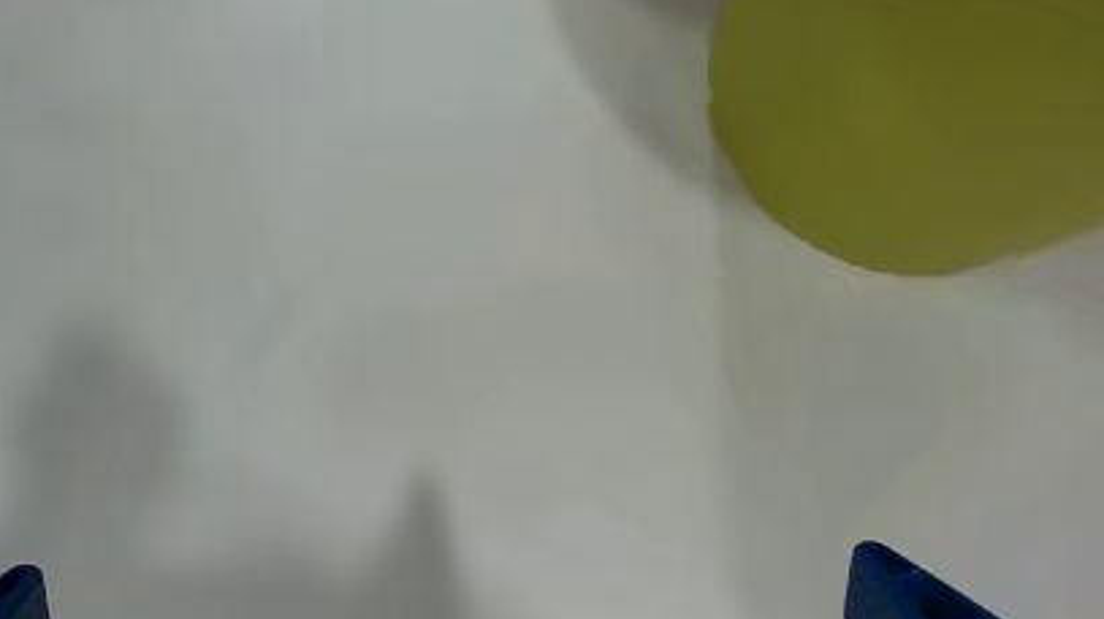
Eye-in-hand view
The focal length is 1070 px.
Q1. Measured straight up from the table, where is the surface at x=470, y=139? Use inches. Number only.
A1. 0.0

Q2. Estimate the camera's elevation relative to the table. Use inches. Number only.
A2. 14.4

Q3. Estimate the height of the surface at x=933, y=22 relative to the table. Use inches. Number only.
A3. 5.8

